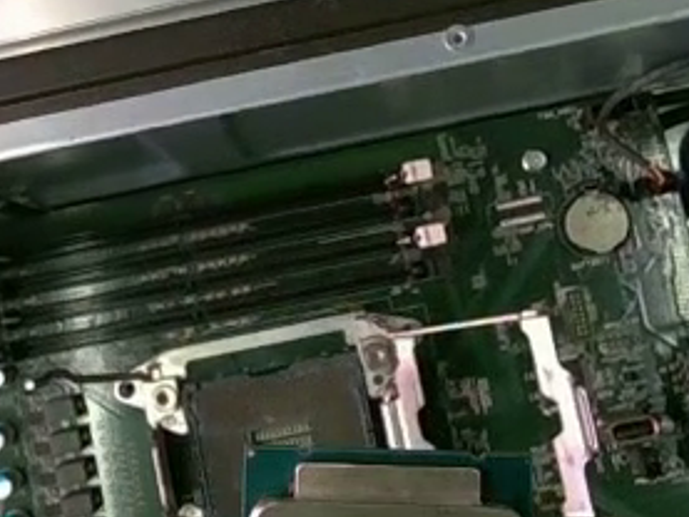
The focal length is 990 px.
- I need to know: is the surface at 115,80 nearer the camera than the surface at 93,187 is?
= yes
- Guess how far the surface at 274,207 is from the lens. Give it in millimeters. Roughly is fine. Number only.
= 325
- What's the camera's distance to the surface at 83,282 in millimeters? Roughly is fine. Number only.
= 324
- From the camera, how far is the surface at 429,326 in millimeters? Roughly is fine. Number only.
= 326
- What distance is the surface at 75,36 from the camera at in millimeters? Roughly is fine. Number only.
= 349
